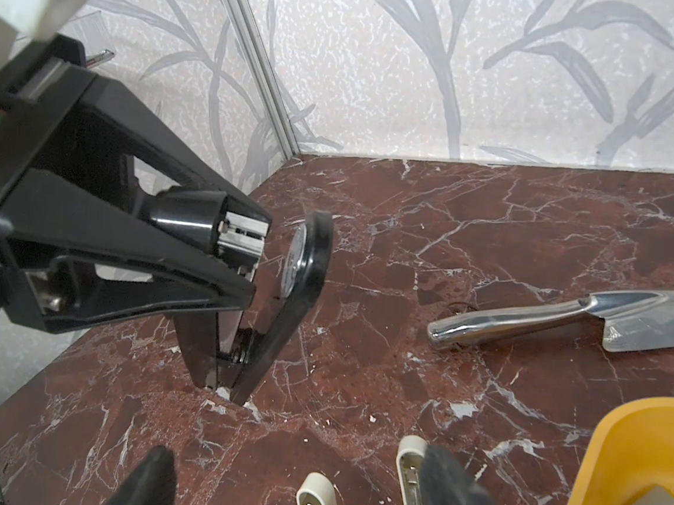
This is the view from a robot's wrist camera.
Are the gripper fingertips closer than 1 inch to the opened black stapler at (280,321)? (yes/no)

No

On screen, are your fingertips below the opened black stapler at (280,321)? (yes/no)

Yes

